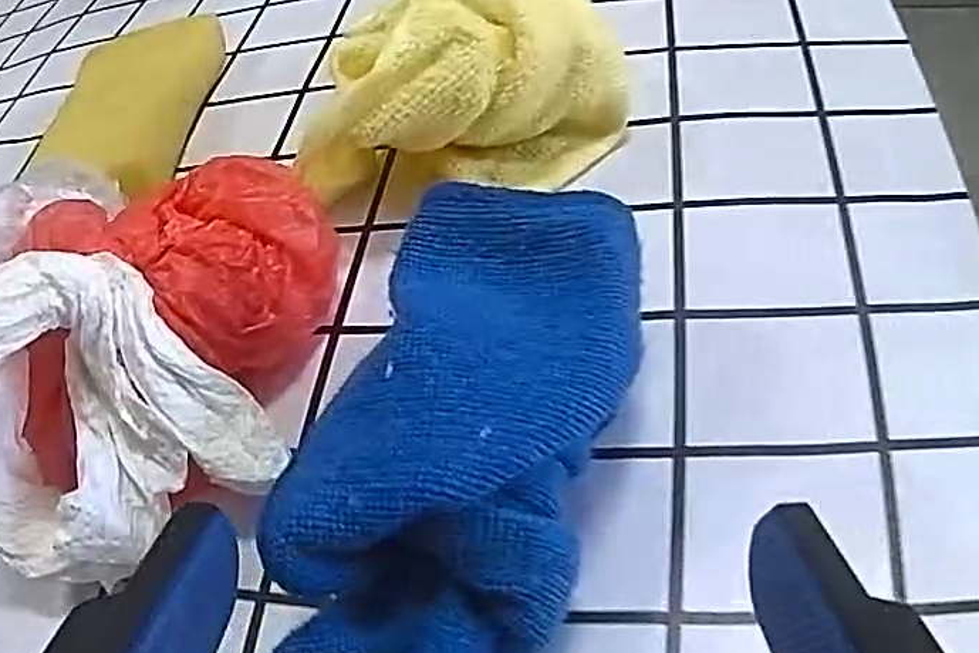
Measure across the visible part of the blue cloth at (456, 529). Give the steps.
Real size ≈ 5.4 cm
Opposite edges: (296, 455), (573, 584)
Size in the image = √((573 − 296)² + (584 − 455)²) = 306 px
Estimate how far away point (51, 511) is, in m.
0.19
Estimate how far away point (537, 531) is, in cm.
14.4
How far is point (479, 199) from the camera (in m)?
0.19
